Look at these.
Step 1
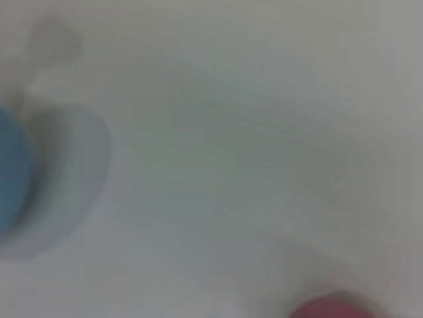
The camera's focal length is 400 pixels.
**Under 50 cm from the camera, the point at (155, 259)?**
Yes

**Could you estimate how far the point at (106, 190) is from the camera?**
33.4 cm

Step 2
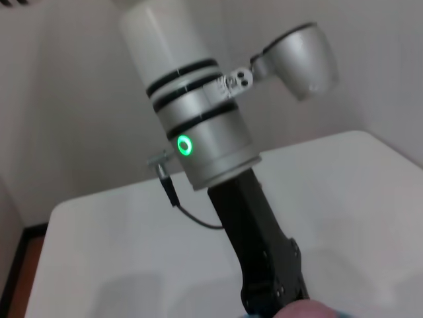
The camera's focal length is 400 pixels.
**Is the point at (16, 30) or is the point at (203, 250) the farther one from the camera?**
The point at (16, 30)

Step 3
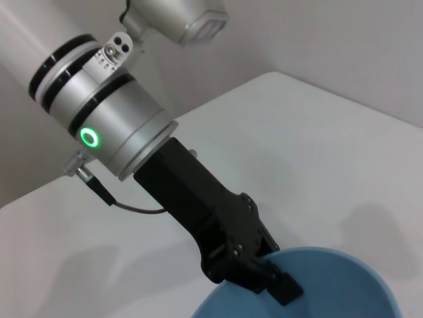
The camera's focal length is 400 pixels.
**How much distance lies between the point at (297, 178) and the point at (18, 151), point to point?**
100.5 cm

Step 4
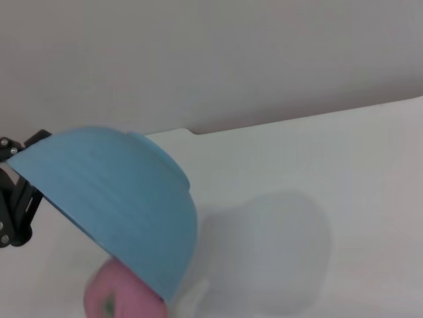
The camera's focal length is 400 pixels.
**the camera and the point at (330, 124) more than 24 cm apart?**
Yes

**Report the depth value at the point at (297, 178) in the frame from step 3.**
53.6 cm

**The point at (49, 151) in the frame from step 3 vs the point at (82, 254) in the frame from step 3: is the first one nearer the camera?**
No

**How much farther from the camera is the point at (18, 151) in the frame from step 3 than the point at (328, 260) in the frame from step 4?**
85.7 cm

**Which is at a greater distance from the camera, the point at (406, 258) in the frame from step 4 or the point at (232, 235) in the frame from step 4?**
The point at (232, 235) in the frame from step 4

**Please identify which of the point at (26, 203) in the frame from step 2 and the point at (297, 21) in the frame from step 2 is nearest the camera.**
The point at (297, 21) in the frame from step 2

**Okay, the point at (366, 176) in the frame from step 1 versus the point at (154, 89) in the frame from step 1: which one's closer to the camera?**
The point at (366, 176) in the frame from step 1

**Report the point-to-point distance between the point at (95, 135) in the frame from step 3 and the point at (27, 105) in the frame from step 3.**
100.2 cm

